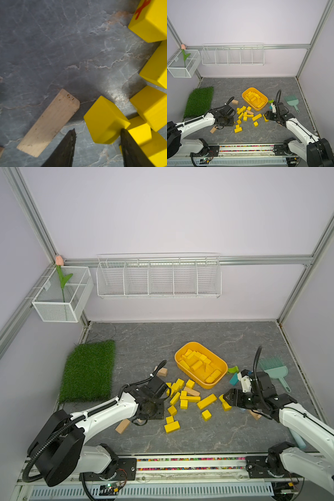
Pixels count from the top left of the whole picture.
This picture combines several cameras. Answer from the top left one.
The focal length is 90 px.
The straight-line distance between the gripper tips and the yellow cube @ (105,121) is 2.3 centimeters.
